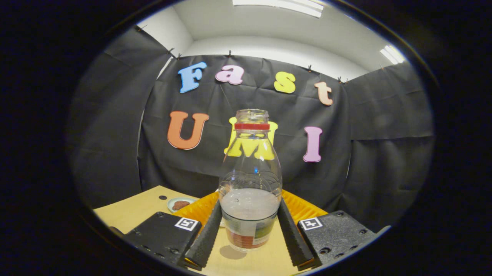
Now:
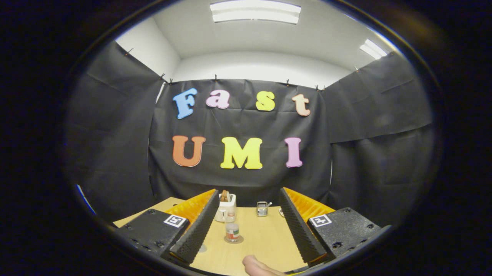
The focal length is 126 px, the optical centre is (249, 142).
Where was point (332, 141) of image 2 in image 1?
[353, 138]
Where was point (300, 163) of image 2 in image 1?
[318, 158]
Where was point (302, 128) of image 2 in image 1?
[323, 118]
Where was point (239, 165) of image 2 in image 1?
[247, 154]
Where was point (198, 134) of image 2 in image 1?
[201, 110]
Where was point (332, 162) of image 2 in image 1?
[350, 161]
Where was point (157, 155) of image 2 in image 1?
[149, 133]
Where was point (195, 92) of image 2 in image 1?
[204, 66]
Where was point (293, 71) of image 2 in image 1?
[314, 61]
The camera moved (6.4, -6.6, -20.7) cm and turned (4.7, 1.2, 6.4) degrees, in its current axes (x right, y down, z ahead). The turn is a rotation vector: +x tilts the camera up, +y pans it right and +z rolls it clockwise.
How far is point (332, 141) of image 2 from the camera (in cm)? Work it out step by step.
Same point in image 1: (353, 138)
Lens distortion: too large to triangulate
Estimated depth ≈ 106.7 cm
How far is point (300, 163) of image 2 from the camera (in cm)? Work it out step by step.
Same point in image 1: (318, 158)
Lens distortion: too large to triangulate
Estimated depth ≈ 104.1 cm
